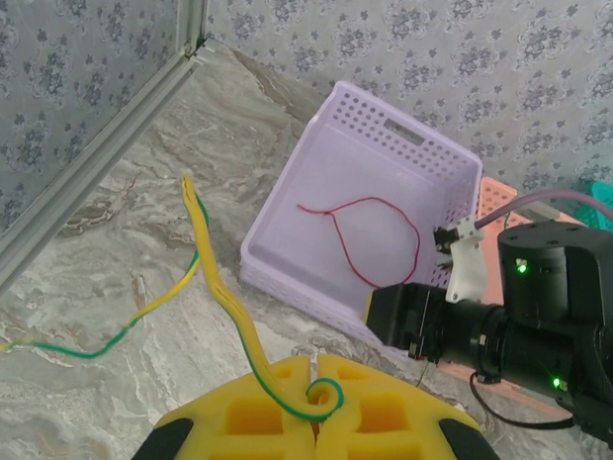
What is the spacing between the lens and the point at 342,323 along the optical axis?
0.459m

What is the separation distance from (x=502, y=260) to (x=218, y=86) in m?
0.502

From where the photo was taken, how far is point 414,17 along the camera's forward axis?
54.9 cm

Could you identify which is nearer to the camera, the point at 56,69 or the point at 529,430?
the point at 56,69

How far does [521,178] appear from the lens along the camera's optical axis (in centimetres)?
70.3

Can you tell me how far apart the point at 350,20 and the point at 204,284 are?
44.1 cm

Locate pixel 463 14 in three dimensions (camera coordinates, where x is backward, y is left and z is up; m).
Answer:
(-0.526, -0.214, 0.294)

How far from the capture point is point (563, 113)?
58.6cm

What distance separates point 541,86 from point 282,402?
2.148ft

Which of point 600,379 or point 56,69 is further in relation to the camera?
point 56,69

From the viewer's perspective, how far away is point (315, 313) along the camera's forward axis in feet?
1.495

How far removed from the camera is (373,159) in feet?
2.077

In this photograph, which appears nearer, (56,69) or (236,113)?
(56,69)

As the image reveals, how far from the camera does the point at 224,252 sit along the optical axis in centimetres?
48.1

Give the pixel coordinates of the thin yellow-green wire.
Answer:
(211, 262)

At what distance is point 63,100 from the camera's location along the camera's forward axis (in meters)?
0.450

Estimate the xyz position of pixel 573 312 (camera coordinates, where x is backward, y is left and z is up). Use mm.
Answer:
(-244, -171, -53)

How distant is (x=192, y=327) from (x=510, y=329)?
314 mm
